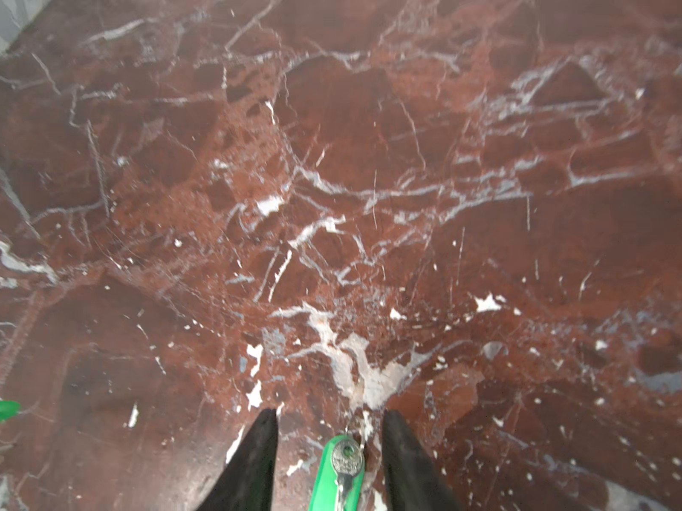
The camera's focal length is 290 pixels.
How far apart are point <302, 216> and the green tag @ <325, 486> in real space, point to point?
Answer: Approximately 15.1 cm
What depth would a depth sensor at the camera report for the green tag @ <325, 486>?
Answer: Approximately 14.4 cm
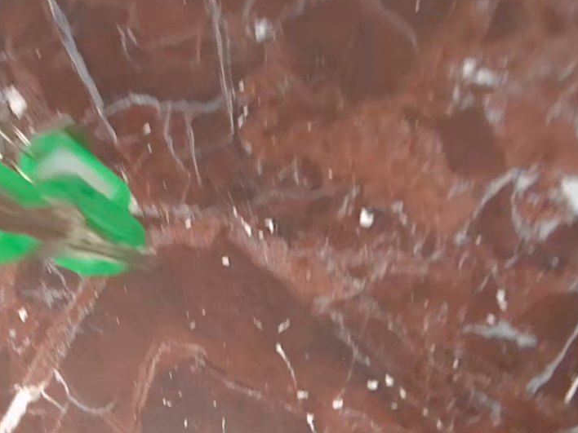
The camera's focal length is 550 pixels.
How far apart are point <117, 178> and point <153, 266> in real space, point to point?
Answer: Approximately 6.0 cm
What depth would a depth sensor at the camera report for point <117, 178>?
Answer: Approximately 30.0 cm
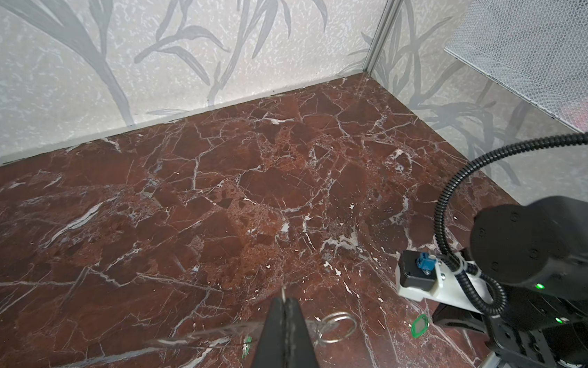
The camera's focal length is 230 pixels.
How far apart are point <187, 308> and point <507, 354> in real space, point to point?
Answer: Approximately 39.3 cm
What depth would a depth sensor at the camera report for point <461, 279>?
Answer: Approximately 24.3 cm
